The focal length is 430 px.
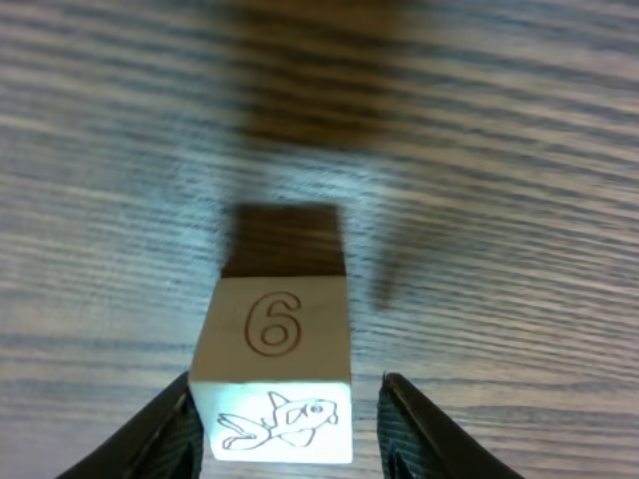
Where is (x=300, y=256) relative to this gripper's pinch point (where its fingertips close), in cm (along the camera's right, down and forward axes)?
(0.2, -3.1, 0.4)

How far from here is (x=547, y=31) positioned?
0.071m

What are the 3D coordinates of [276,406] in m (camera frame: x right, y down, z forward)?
(-0.008, 0.031, 0.080)

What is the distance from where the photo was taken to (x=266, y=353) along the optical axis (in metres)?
0.082

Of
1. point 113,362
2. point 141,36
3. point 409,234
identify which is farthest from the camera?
point 113,362

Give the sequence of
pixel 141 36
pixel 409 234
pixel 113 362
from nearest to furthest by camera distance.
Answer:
pixel 141 36
pixel 409 234
pixel 113 362

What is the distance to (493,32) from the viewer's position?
0.235 feet

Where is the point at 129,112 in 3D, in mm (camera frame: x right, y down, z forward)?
(-36, -24, 79)

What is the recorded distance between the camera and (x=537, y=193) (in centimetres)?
8.9

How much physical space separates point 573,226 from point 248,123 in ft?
0.230

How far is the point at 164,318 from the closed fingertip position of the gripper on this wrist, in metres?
0.040

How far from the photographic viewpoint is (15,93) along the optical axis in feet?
0.253

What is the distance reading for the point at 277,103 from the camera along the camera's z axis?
7.8cm

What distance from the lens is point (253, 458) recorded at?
88mm

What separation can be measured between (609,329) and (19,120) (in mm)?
141

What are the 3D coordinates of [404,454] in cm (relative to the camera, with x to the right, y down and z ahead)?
(1.5, 3.9, 7.9)

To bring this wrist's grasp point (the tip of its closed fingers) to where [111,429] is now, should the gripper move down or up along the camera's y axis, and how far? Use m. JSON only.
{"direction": "down", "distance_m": 0.031}

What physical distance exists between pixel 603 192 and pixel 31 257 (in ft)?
0.418

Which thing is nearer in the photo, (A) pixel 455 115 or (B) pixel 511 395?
(A) pixel 455 115

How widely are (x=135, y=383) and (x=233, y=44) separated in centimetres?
10.5

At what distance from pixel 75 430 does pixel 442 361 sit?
12.7cm

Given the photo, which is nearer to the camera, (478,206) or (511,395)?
(478,206)

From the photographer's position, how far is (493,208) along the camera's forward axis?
91 mm

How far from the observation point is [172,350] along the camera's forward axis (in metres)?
0.119

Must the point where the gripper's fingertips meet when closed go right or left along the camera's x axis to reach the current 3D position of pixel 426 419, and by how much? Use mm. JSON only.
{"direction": "right", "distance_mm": 24}

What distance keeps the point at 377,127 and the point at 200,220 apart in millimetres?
42

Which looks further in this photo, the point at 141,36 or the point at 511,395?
the point at 511,395
